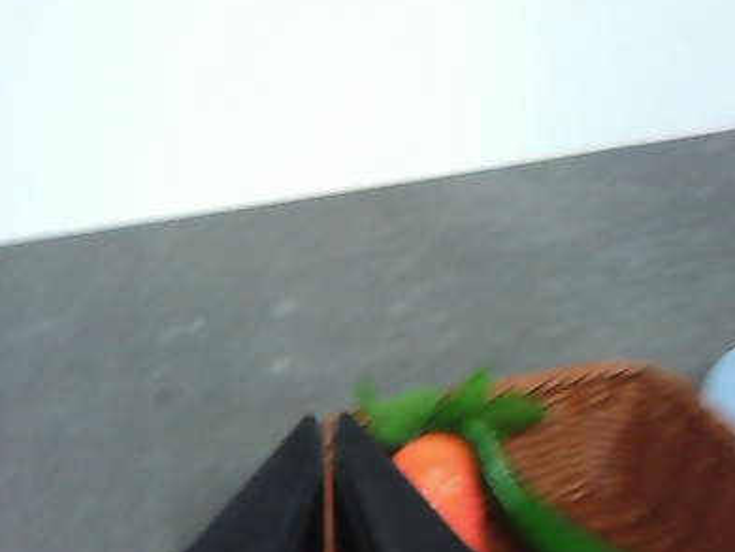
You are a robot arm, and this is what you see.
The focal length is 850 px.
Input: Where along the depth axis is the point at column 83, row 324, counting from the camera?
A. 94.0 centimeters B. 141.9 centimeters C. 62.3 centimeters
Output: C
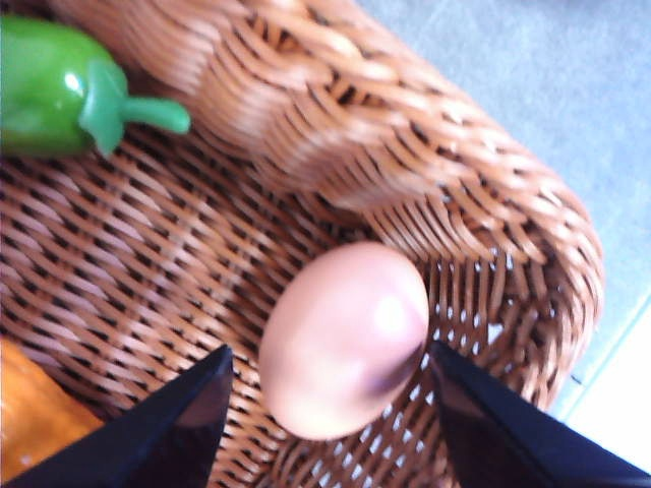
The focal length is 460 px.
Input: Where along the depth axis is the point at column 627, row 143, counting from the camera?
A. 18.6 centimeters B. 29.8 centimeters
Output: A
